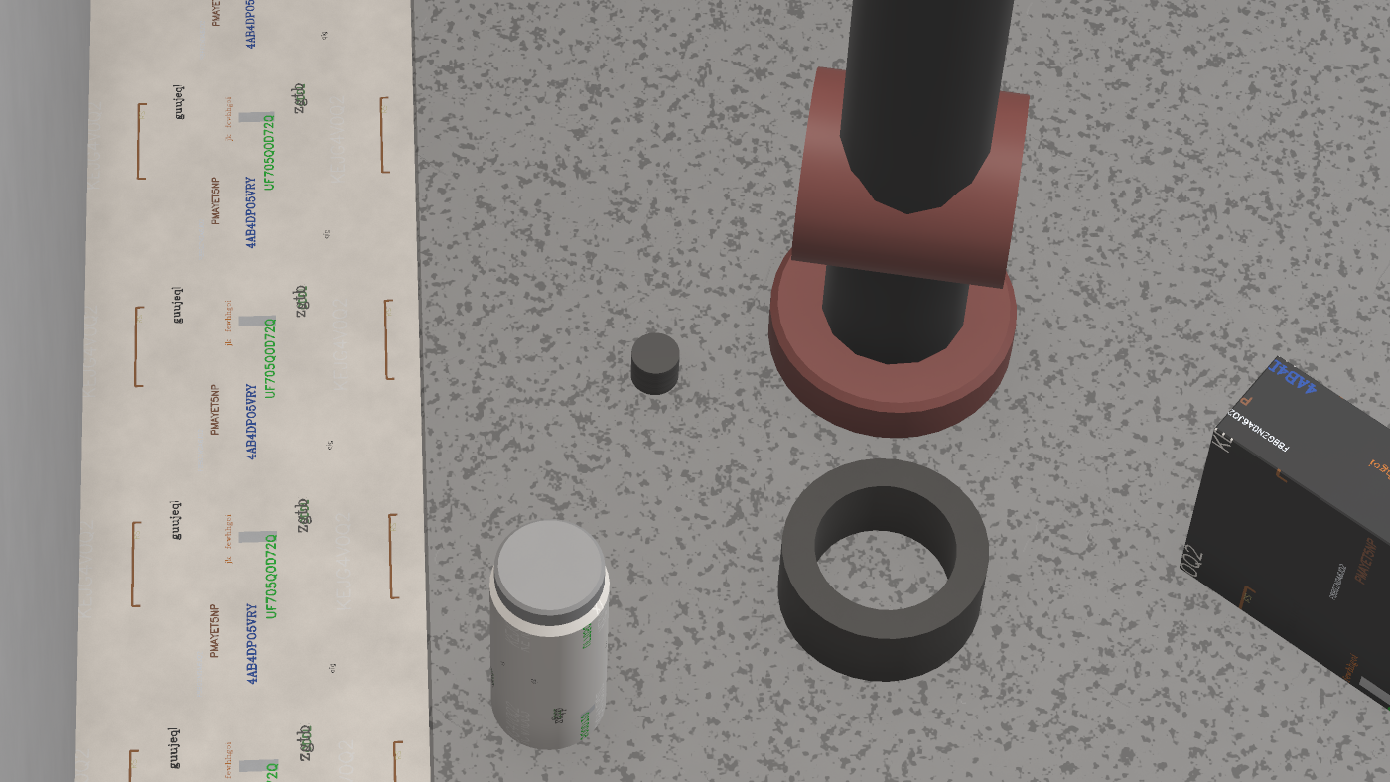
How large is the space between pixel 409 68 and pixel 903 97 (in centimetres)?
156.3

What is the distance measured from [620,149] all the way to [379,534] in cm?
99.5

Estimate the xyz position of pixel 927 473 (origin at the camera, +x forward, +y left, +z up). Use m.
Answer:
(2.425, -0.125, -0.045)

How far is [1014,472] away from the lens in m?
2.483

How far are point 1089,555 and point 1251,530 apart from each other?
0.114 meters

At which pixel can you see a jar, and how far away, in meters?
(548,634), 2.271 meters

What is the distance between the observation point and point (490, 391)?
2499mm

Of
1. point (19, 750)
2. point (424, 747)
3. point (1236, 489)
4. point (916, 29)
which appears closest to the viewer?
point (916, 29)

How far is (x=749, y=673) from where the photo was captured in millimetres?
2412

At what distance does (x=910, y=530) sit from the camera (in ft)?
8.045

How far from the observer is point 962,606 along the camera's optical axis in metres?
2.382

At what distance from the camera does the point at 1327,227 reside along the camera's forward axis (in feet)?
8.447

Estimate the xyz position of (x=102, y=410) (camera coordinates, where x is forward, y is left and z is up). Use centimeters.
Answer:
(358.0, 47.0, -1.5)

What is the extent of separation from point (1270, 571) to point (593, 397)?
38.8cm

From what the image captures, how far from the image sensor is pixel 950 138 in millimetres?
2277

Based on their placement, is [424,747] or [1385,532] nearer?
[1385,532]

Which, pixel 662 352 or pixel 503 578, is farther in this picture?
pixel 662 352

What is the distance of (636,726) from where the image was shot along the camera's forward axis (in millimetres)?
2393
